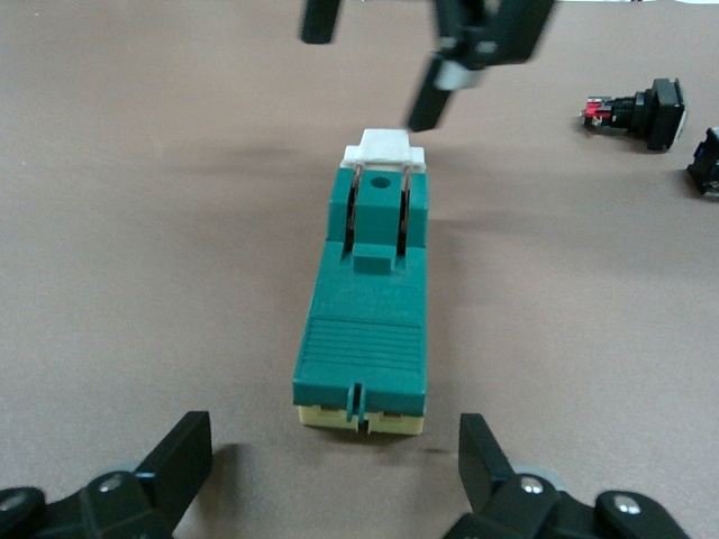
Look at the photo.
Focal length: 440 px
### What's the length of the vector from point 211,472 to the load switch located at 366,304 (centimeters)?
7.8 centimeters

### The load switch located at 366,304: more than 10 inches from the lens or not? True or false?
false

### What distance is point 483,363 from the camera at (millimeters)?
178 millimeters

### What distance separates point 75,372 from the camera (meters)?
0.173 meters

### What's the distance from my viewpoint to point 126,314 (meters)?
0.194 meters

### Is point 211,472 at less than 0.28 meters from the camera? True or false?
true

